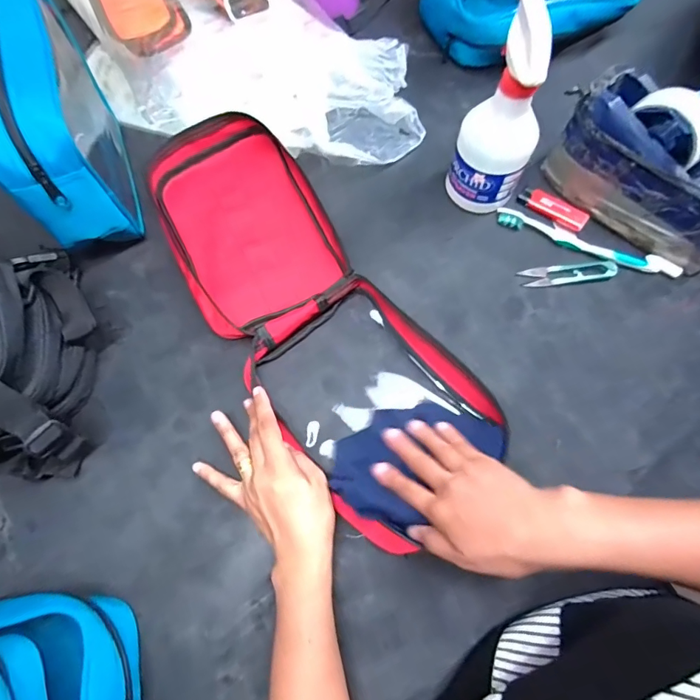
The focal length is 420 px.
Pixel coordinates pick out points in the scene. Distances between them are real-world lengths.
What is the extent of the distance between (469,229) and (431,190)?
66 mm

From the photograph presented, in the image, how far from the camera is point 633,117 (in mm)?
420

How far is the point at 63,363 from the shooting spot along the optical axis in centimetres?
39.8

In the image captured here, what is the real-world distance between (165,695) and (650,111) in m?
0.687

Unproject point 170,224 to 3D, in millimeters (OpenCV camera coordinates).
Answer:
(-212, -148, 500)

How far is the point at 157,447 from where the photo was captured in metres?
0.421

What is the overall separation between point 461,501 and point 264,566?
0.629 feet

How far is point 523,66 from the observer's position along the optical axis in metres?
0.364

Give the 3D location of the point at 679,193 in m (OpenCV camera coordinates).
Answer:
(0.322, -0.153, 0.424)

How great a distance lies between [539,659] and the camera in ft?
0.930

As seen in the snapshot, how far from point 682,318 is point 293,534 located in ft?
1.497

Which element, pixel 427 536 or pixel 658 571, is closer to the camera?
pixel 658 571

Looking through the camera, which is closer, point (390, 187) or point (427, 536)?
point (427, 536)

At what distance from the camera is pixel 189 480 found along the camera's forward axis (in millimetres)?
407

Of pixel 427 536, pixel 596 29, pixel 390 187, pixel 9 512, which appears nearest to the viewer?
pixel 427 536

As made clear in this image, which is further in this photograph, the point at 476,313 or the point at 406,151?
the point at 406,151

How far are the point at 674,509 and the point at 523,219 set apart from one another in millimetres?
337

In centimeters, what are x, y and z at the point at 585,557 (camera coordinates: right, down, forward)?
(15.0, 13.3, 27.3)

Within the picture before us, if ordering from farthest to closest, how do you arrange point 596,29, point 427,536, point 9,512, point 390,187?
1. point 596,29
2. point 390,187
3. point 9,512
4. point 427,536

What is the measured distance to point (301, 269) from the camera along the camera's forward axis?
0.481 m

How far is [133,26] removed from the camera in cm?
48.8

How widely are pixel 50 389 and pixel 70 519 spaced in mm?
127

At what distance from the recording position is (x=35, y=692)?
28.4 cm
